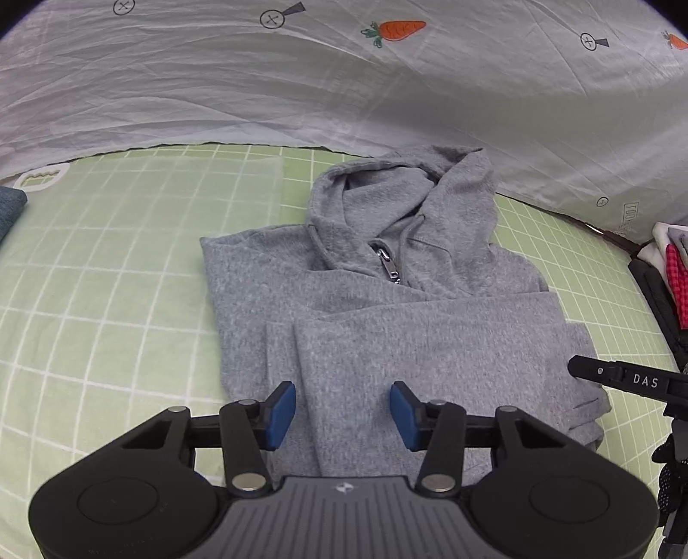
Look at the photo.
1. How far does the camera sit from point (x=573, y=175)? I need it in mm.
399 mm
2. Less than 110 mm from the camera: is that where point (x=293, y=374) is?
No
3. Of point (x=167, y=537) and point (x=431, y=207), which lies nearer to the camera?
Point (x=167, y=537)
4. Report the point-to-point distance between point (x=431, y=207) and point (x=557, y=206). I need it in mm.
337 mm
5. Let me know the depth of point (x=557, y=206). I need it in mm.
446 mm
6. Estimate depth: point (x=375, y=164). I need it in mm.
307 mm
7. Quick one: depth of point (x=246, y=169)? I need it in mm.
306 mm
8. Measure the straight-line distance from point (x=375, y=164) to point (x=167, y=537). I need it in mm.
336 mm
